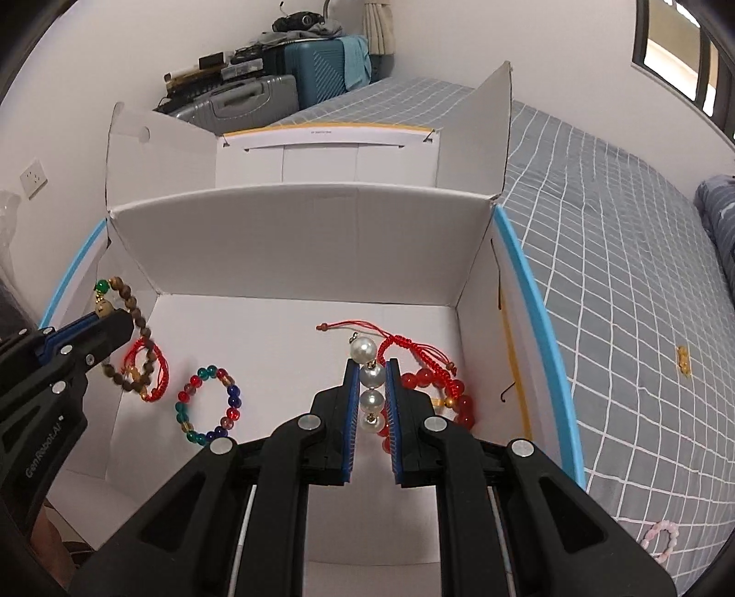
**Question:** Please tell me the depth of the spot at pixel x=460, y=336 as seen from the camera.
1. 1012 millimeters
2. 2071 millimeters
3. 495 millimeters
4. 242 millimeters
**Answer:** 4

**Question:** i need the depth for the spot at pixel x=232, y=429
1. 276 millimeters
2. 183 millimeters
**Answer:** 2

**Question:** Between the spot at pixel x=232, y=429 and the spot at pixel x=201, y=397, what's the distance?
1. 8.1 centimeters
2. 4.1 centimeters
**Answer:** 2

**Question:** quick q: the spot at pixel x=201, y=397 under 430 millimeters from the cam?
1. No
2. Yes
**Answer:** 2

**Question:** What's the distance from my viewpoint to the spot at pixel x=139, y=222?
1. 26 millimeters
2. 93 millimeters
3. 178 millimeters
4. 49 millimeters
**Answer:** 3

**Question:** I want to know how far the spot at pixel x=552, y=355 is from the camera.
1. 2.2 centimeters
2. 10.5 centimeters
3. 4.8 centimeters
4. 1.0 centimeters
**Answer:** 2

